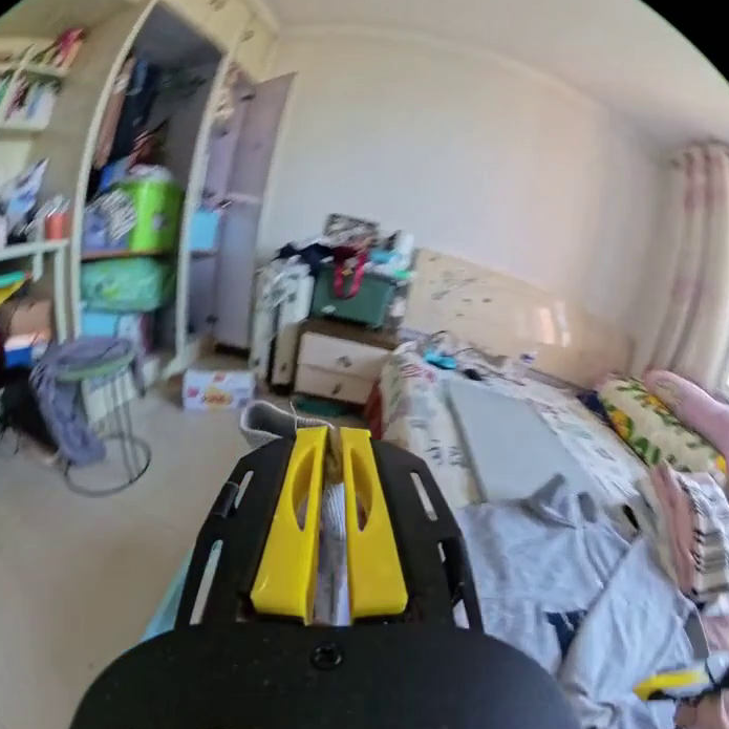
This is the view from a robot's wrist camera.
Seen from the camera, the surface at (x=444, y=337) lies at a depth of 5.5 feet.
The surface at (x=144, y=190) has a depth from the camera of 3.9 feet.
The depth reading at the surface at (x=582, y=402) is 5.6 feet.
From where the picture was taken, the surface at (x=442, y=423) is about 3.0 feet away.
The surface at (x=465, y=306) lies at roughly 6.6 feet from the camera.
